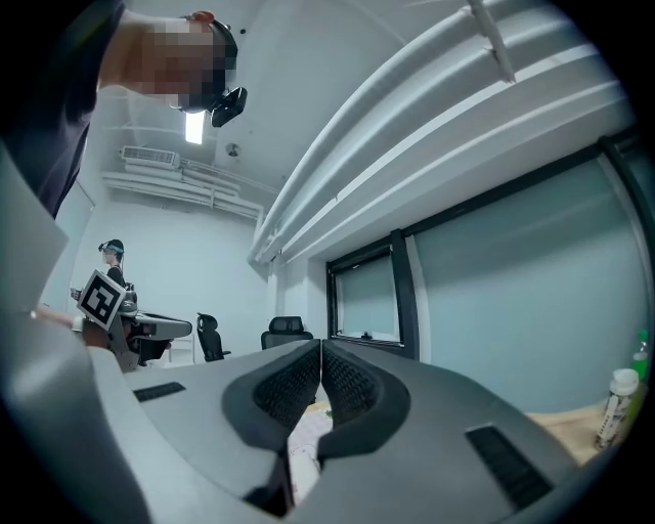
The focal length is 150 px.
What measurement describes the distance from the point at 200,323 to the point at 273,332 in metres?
0.768

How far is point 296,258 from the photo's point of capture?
2.010 m

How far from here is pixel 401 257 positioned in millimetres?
1081

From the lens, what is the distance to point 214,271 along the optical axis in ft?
6.385

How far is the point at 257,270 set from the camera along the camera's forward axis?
2.345m

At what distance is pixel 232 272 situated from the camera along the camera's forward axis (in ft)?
6.904

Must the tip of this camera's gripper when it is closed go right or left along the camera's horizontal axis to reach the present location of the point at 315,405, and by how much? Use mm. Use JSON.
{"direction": "left", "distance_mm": 45}

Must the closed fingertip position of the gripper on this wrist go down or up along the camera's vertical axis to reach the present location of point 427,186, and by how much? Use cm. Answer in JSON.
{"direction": "up", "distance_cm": 46.9}

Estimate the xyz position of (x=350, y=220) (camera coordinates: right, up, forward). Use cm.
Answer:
(19.4, 34.2, 123.4)

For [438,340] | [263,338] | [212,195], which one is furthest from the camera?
[212,195]

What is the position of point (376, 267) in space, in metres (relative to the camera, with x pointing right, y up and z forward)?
(0.444, -0.050, 1.354)

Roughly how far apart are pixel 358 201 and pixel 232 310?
213.3 cm

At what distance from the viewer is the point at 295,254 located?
2094 millimetres

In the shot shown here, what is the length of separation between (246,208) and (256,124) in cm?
119.4

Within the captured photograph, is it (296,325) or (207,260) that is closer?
(296,325)

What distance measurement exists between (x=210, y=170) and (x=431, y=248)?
2.914 m

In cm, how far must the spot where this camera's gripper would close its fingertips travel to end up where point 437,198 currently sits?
101.3

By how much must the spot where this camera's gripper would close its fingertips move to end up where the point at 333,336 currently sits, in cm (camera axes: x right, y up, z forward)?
(7.4, -74.1, 145.3)

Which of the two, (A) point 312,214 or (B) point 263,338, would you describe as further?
(B) point 263,338

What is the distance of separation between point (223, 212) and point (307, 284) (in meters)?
1.966

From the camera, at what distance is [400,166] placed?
80.0cm

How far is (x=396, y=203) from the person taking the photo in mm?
877

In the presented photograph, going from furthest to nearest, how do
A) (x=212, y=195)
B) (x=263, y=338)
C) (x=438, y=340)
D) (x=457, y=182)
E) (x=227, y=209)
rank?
1. (x=227, y=209)
2. (x=212, y=195)
3. (x=263, y=338)
4. (x=438, y=340)
5. (x=457, y=182)

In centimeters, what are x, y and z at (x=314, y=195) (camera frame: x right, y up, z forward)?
(-8.7, 47.7, 106.1)

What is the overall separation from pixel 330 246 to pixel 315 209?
376mm

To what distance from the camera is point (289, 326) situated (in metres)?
1.462
